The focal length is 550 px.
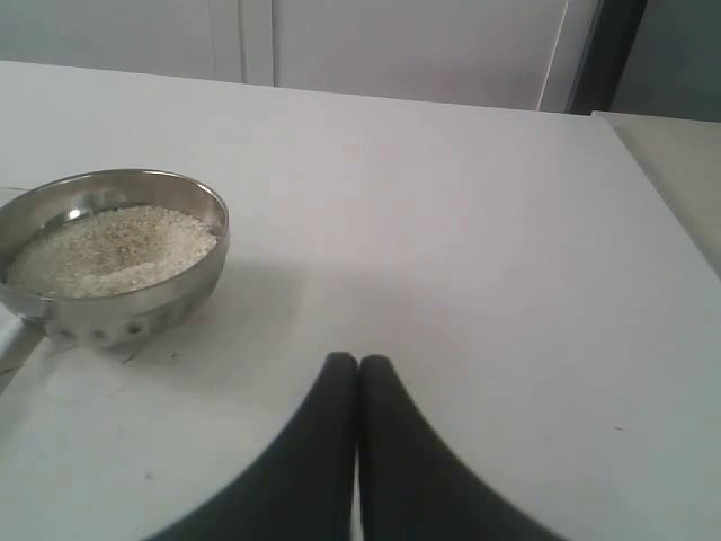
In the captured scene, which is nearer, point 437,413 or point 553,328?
point 437,413

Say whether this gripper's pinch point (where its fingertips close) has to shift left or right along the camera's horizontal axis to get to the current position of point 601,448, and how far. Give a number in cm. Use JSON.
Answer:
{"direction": "right", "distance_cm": 14.0}

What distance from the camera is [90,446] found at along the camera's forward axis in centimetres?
30.5

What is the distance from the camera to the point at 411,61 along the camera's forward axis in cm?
95.3

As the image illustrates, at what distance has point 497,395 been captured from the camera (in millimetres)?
351

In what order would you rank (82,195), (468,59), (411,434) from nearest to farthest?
(411,434) < (82,195) < (468,59)

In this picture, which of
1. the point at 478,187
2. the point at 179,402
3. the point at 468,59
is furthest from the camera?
the point at 468,59

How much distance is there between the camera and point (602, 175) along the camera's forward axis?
61.0 cm

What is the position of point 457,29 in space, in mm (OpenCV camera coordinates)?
(163, -356, 921)

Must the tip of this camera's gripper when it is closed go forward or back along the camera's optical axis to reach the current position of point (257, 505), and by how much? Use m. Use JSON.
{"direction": "back", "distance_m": 0.057}

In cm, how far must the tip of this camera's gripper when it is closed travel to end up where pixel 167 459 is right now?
22.5

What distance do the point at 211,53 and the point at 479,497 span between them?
1.00 m

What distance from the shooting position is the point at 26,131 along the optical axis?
0.63m

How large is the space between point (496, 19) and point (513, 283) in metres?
0.62

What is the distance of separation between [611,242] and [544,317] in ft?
0.44

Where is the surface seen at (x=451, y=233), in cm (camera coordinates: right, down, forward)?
(8.3, -1.0, 50.2)

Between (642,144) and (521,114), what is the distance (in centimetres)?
15.4

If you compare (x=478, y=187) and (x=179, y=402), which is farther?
(x=478, y=187)

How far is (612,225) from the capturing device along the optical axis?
0.53 meters

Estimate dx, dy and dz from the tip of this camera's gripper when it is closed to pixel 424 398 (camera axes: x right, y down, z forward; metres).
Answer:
(0.041, 0.063, 0.225)

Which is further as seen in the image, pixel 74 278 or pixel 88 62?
pixel 88 62

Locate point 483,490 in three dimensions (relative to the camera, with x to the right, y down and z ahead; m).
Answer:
(0.015, 0.030, 0.069)

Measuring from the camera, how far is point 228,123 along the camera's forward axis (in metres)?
0.68

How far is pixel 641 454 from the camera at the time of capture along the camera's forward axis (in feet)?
1.05

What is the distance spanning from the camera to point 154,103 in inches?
28.37

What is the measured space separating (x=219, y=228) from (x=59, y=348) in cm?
12.6

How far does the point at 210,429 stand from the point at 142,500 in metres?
0.05
